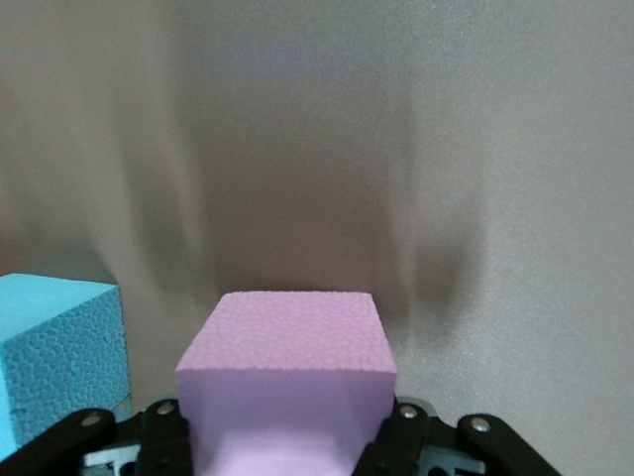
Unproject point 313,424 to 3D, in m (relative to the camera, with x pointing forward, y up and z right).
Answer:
(0.106, -0.051, -0.002)

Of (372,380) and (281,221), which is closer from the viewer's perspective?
(372,380)

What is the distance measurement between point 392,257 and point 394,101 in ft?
0.19

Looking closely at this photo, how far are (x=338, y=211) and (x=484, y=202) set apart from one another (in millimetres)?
54

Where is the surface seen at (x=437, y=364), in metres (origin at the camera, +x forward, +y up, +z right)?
(0.157, -0.050, 0.048)

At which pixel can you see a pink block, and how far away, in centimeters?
(288, 338), 11.7 centimeters

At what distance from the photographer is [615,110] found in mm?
125

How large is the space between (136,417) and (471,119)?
0.15m

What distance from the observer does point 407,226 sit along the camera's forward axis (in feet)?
0.48

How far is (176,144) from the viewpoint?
157mm

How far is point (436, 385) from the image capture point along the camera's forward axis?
15.9cm

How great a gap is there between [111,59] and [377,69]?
107 millimetres

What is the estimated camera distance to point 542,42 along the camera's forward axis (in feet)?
0.41

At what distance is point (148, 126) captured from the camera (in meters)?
0.16

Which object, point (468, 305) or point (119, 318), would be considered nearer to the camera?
point (468, 305)

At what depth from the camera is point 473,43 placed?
0.13 metres

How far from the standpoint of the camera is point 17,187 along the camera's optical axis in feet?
0.58
